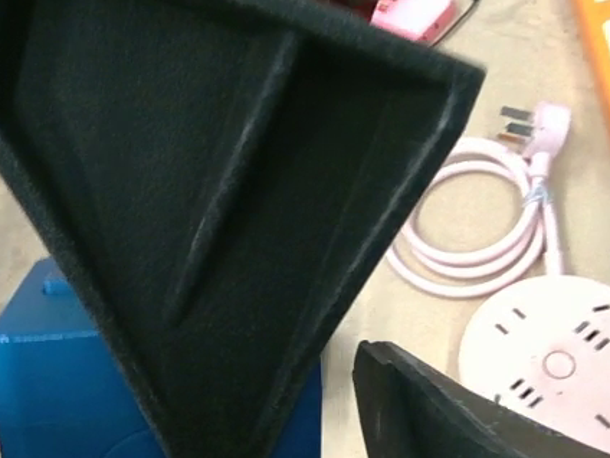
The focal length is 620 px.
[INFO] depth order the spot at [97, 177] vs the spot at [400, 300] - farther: the spot at [400, 300]
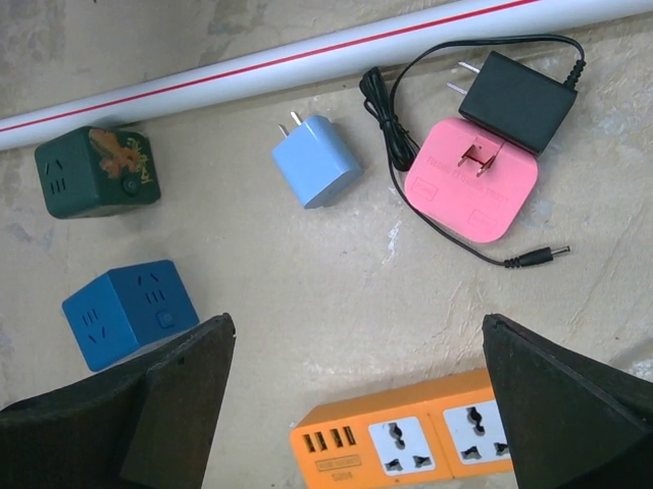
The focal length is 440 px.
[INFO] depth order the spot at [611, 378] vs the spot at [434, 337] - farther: the spot at [434, 337]
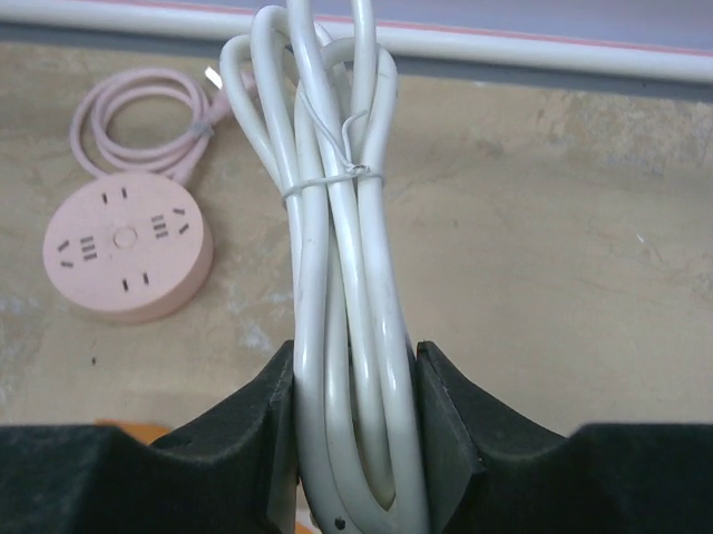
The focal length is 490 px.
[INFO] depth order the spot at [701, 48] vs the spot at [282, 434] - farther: the spot at [701, 48]
